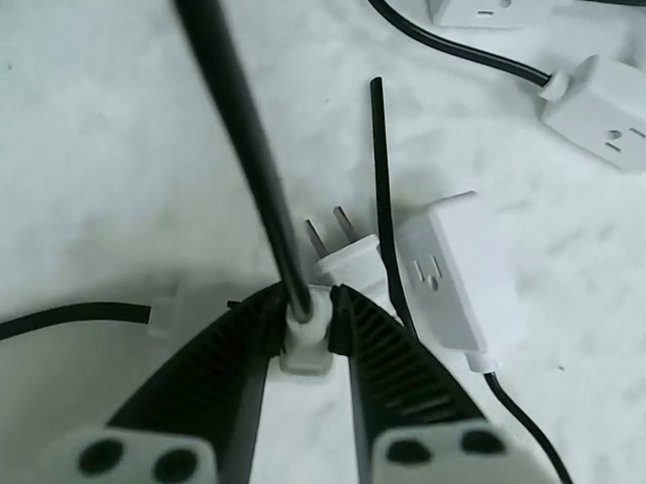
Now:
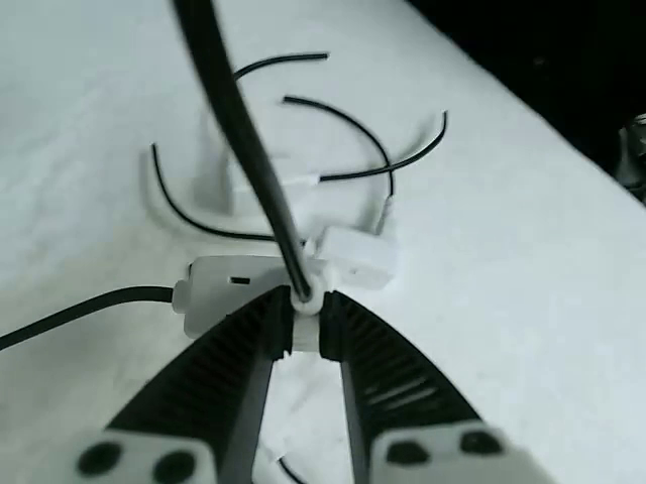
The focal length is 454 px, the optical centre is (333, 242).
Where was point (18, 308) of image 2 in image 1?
[137, 86]
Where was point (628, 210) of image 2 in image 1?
out of view
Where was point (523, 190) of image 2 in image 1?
out of view
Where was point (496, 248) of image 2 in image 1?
out of view
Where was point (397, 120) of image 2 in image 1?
out of view
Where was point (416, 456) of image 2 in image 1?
on the gripper
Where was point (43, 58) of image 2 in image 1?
out of view
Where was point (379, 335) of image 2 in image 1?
on the gripper
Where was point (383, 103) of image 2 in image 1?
out of view
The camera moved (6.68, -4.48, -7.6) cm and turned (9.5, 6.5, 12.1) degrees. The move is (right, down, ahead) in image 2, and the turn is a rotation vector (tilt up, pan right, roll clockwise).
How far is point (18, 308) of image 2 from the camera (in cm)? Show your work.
Match in image 1: (137, 86)
Lens distortion: small
Without the rotation = (137, 86) rotated by (-9.5, -6.5, -12.1) degrees = (59, 209)
Disparity in y = 209 - 308 = -99 px
Pixels from centre = 209 - 242 = -33 px
Depth = (focal length * move down - pixels from centre * move ahead) / disparity = (454 * (-4.48) - (-33) * (-7.6)) / (-99) = (-2033.92 - 250.8) / (-99) = -2284.72 / (-99) = 23.1 cm
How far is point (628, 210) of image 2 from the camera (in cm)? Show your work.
Match in image 1: out of view, so can't triangulate
Depth: about 34.8 cm
